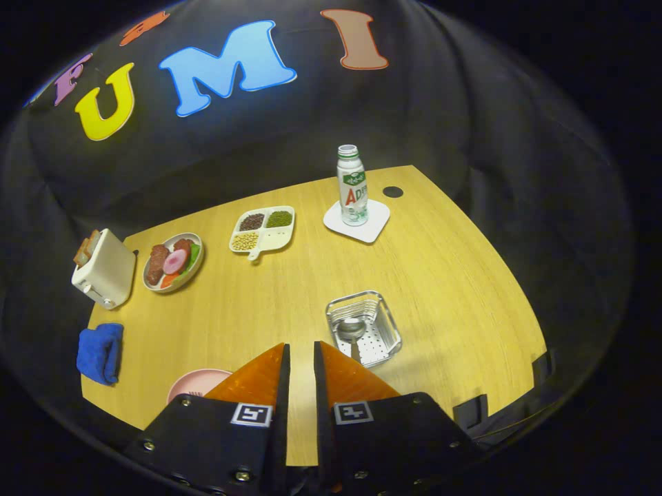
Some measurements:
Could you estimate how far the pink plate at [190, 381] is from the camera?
24.7 centimeters.

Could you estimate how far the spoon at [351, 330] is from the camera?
30.4 centimeters.

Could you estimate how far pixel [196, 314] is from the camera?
36.4 centimeters.

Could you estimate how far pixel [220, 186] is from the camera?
59.8 centimeters.

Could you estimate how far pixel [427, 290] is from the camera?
35.5 centimeters.

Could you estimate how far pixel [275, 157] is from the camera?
57.6 centimeters.

